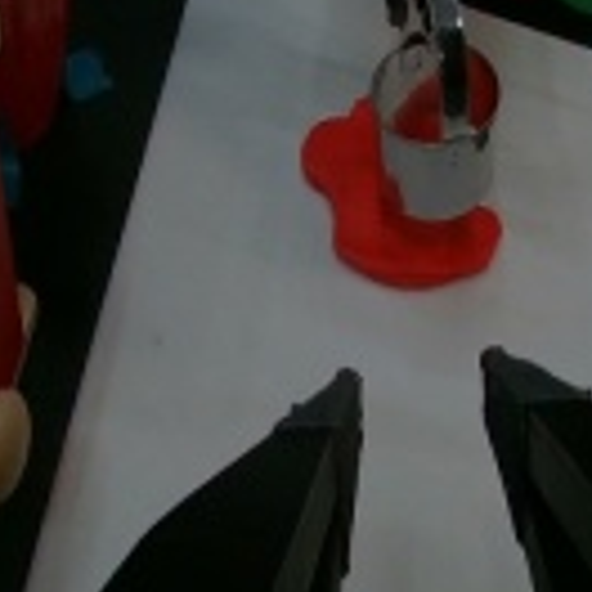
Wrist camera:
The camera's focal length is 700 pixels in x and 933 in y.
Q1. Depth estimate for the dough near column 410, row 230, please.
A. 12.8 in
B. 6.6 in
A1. A

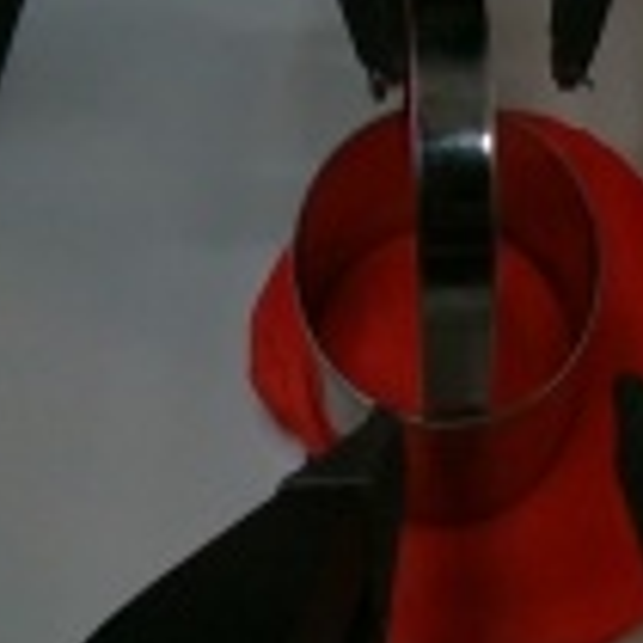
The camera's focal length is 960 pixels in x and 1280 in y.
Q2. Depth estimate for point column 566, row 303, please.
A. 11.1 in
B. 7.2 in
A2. B

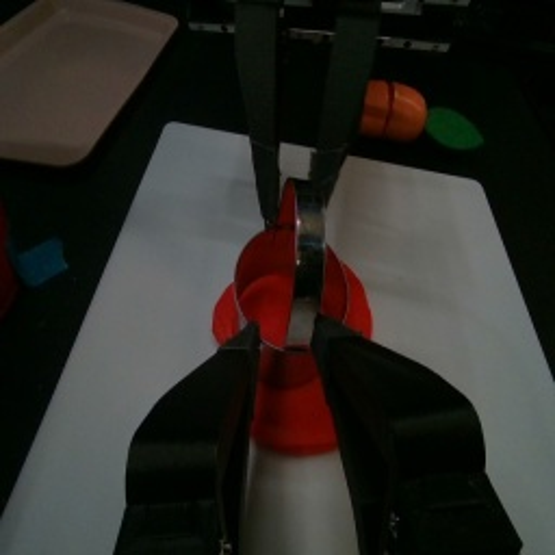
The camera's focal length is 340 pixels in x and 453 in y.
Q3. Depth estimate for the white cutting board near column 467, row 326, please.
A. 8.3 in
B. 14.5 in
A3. A

